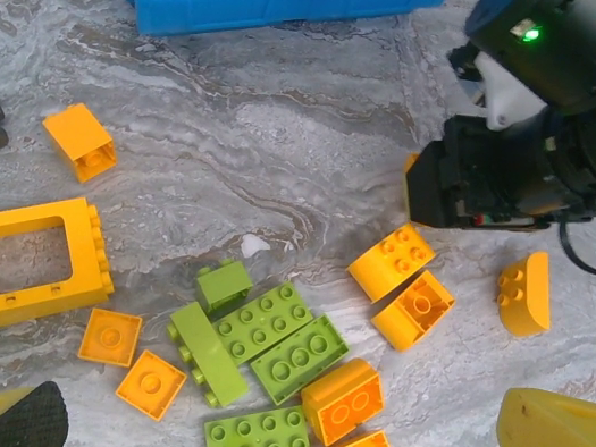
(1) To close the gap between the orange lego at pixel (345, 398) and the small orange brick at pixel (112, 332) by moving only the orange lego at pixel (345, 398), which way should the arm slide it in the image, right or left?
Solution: left
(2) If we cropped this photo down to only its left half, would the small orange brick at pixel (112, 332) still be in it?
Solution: yes
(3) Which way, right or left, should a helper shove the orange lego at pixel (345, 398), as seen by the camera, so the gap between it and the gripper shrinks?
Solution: left
